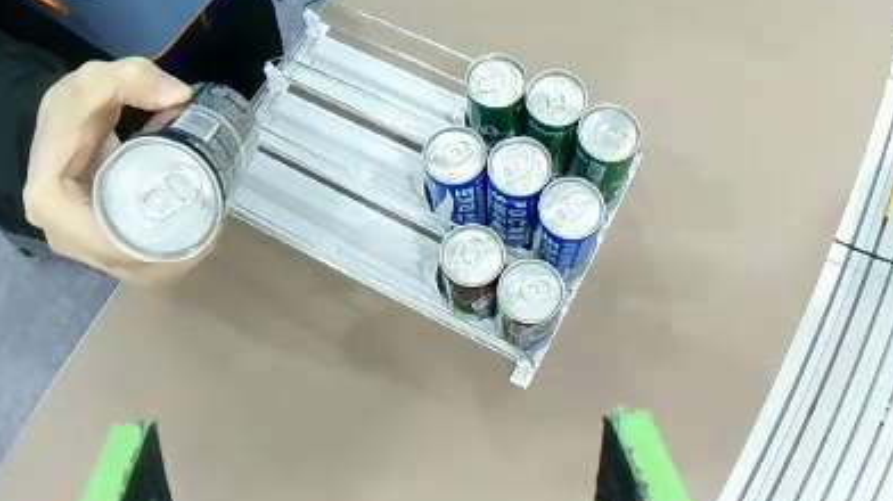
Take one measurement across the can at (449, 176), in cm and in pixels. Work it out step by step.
Real span ≈ 4.5 cm
Endpoints: (427, 176), (484, 176)
Span in the image = 484 - 427 = 57 px
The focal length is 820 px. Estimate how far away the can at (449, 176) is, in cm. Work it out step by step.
Depth = focal length × real span / span in the image = 820 × 4.5 / 57 = 64.7 cm
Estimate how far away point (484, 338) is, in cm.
68.9
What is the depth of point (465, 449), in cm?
69.4
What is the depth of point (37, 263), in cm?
179.6
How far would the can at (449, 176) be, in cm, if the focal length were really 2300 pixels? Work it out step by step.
Depth = focal length × real span / span in the image = 2300 × 4.5 / 57 = 181.6 cm
